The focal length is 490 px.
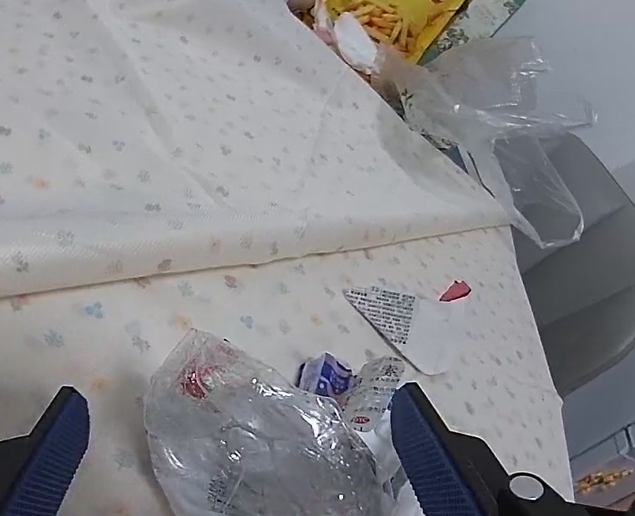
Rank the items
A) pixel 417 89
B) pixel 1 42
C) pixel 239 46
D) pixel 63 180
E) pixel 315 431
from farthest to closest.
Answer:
pixel 417 89 > pixel 239 46 > pixel 1 42 > pixel 63 180 > pixel 315 431

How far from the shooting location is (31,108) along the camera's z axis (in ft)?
0.714

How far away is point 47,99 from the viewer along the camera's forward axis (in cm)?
23.1

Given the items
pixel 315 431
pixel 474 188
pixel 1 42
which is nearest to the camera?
pixel 315 431

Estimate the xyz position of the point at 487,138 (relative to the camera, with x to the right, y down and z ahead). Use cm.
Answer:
(16.0, -10.9, 42.2)

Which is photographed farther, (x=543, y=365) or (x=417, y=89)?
(x=417, y=89)

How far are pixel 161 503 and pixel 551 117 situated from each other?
0.422 meters

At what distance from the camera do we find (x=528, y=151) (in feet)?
1.846

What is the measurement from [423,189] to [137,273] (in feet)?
1.104

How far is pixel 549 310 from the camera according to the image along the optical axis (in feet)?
2.475

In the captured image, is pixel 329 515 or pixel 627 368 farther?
pixel 627 368

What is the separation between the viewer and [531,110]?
1.324ft

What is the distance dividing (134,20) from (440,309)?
32.2 cm

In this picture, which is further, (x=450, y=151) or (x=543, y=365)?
(x=450, y=151)

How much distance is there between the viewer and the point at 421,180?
0.490m

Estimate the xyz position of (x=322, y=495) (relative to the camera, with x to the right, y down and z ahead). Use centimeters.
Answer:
(0.3, 5.9, 11.1)

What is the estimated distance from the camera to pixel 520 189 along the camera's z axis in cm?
57.8

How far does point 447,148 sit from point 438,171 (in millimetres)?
59

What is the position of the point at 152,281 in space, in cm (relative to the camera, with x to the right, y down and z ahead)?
(-7.2, 1.0, 20.4)

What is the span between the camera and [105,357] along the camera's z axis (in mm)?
167

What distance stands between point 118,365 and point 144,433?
0.093ft

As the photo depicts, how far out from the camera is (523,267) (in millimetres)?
823

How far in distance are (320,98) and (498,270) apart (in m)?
0.250
